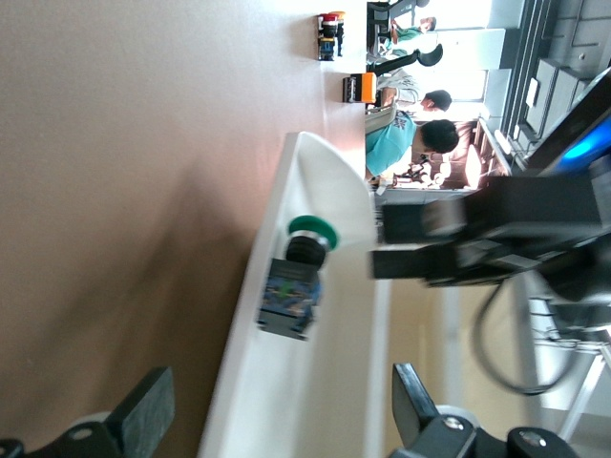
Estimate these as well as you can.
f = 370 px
Which is nearer to the camera, would you say: pixel (278,184) or pixel (37,402)? Tell me briefly.
pixel (37,402)
Please tell me the depth of pixel (547,228) as seen from the camera. [mm] Answer in a sentence.
The camera is 221mm from pixel (547,228).
I'd like the distance from the camera to pixel (192,304). [mm] Answer in a sentence.
That's 320mm.
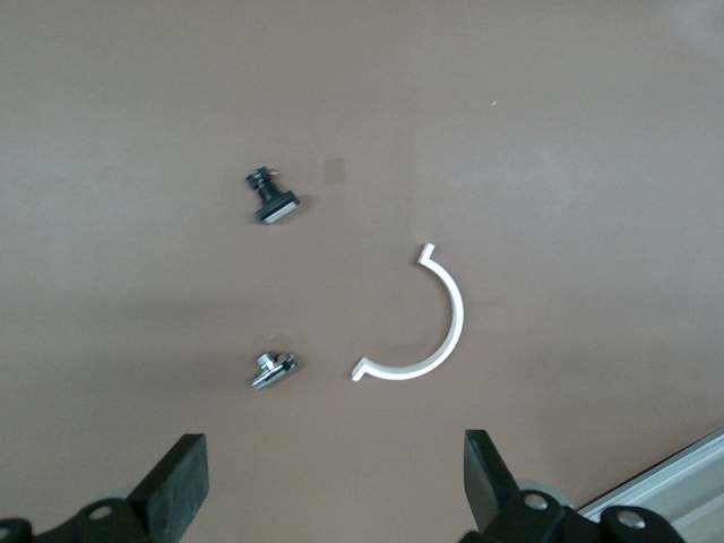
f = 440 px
Please tell me the depth of pixel (328,402) as seen from the camera. [mm] Answer in a sentence.
The camera is 580mm from pixel (328,402).
I'd like the distance from the camera to pixel (151,222). [mm] Answer in a sentence.
That's 548mm.
